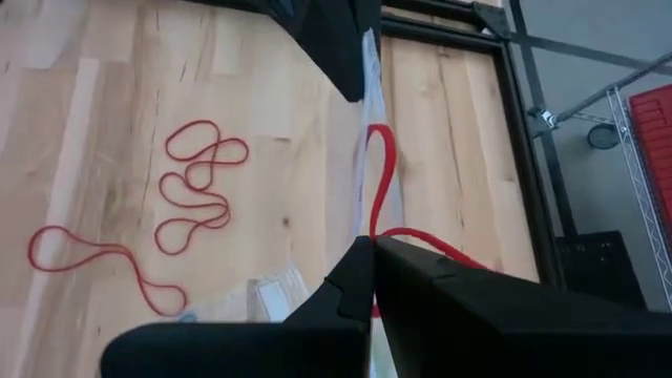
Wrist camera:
Depth-wise, of point (553, 33) and point (257, 141), the nearer is point (257, 141).
From the viewpoint of this photo, point (503, 128) is 491 mm away.
Taking point (431, 263) as the reference, point (62, 311) is farther away by 210 mm.
